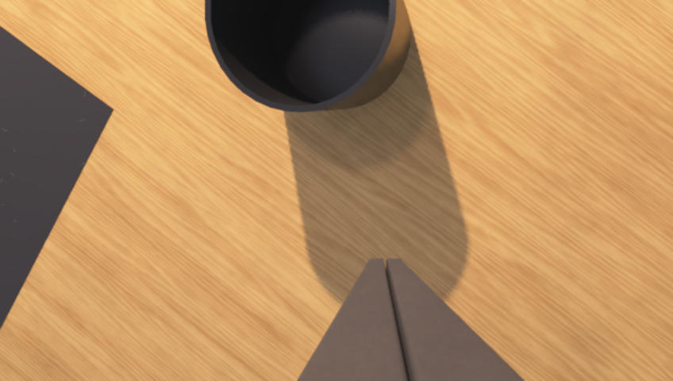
The mug at (309,49) sits 0.319 meters from the camera.
The spot at (610,147) sits 0.295 meters from the camera.
The spot at (178,213) sits 0.363 meters from the camera.
